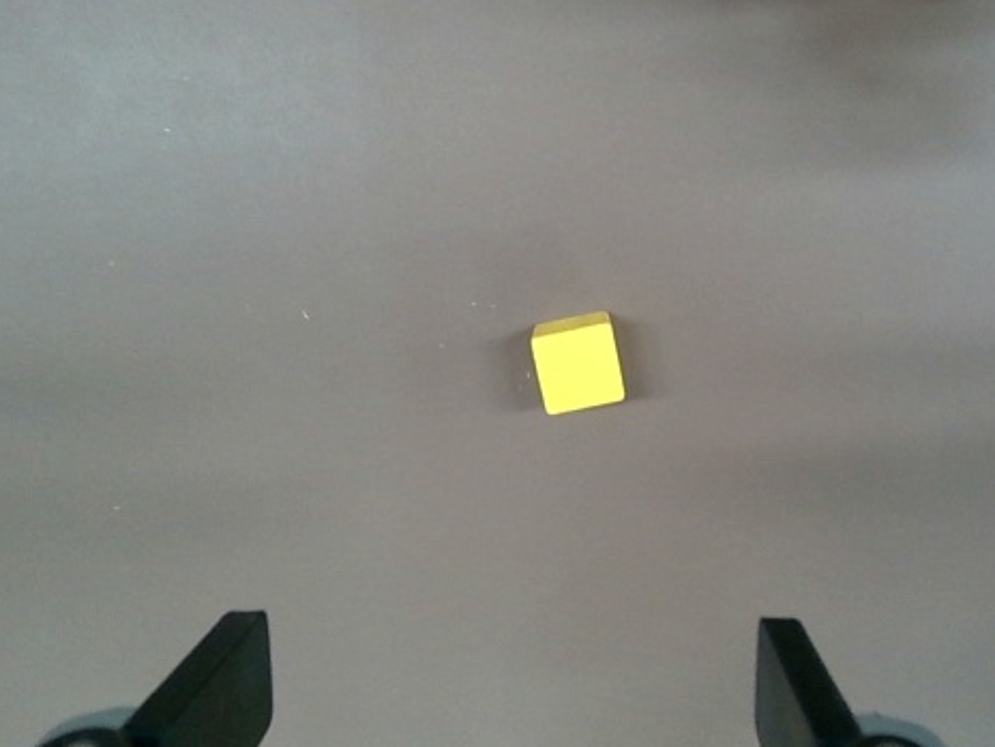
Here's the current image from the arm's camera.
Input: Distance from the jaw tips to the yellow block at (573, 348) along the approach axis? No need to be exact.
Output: 13 in ahead.
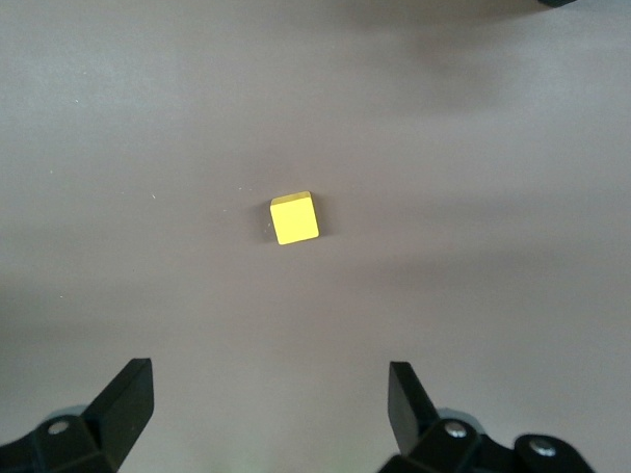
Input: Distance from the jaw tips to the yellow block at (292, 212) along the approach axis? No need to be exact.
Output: 12 in ahead.
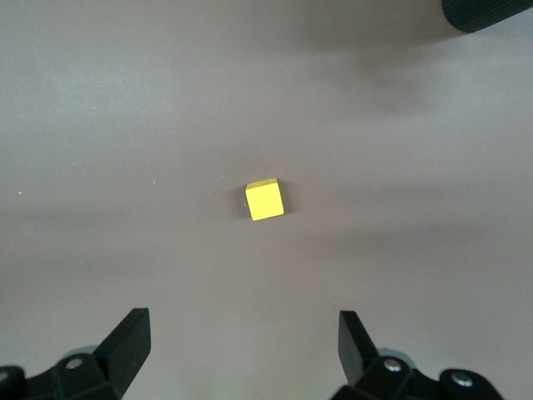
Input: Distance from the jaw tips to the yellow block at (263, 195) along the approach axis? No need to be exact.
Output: 13 in ahead.
